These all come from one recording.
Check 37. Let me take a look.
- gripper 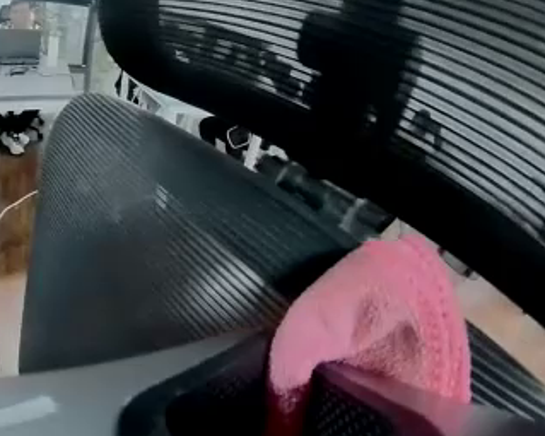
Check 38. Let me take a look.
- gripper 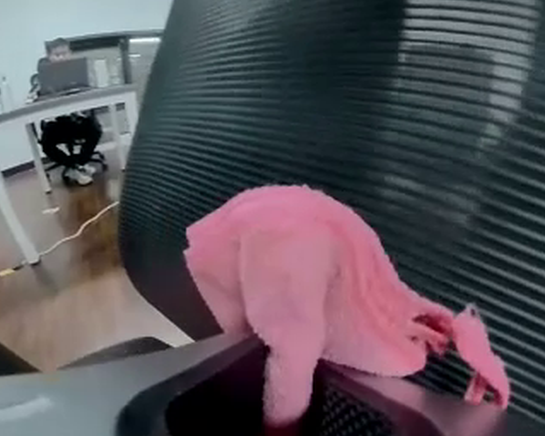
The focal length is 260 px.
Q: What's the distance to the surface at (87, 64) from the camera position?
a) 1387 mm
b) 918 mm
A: a
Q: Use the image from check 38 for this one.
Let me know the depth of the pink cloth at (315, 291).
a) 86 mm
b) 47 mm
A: a
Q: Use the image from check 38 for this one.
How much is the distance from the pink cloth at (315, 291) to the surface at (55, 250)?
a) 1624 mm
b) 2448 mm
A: a
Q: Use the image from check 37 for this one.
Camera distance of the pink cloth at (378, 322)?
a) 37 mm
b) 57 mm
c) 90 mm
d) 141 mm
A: c
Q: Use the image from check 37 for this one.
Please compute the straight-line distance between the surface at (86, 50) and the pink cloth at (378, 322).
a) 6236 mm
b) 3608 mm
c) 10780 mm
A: b
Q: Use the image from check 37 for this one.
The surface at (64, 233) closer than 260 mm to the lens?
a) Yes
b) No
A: a
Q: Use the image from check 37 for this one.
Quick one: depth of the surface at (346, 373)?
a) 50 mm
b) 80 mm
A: b
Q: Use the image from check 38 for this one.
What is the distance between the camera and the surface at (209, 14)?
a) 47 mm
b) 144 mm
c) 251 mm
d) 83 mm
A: b
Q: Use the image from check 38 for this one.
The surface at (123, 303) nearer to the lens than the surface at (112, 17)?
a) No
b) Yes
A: b
